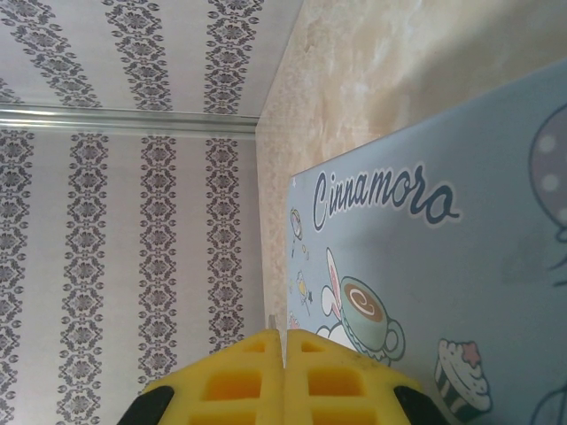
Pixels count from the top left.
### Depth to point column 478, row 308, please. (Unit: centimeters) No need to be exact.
6

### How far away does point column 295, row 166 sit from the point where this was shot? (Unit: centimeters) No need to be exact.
45

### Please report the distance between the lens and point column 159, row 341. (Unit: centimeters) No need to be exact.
67

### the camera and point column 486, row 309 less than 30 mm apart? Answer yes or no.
No

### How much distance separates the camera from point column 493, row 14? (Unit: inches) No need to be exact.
6

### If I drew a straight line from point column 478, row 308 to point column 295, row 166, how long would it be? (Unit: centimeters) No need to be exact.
39

